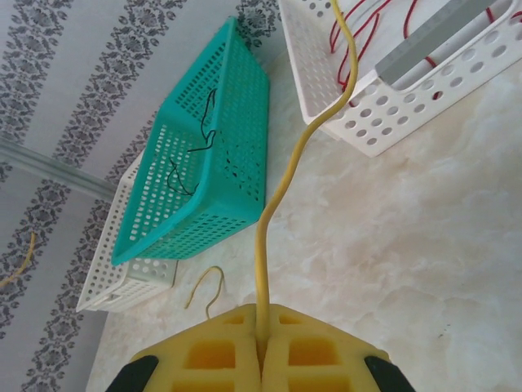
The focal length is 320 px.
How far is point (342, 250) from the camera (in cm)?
28.3
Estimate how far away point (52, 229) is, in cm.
78.0
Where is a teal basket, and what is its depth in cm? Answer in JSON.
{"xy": [198, 192], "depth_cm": 30.8}
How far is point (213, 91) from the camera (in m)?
0.594
